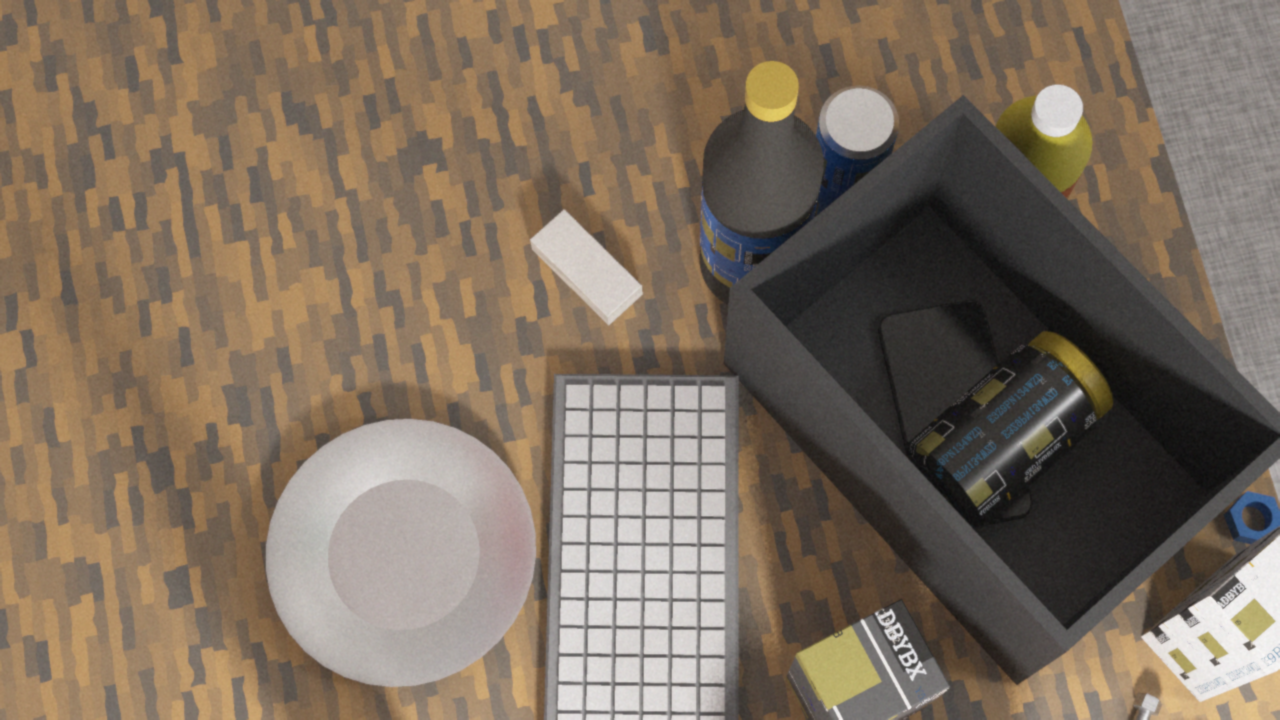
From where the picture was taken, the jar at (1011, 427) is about 1.24 m away.
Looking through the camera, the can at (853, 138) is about 1.24 m away.
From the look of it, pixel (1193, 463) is 1.29 m from the camera.
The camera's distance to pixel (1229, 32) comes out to 2.13 m.
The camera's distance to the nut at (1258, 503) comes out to 1.29 m.
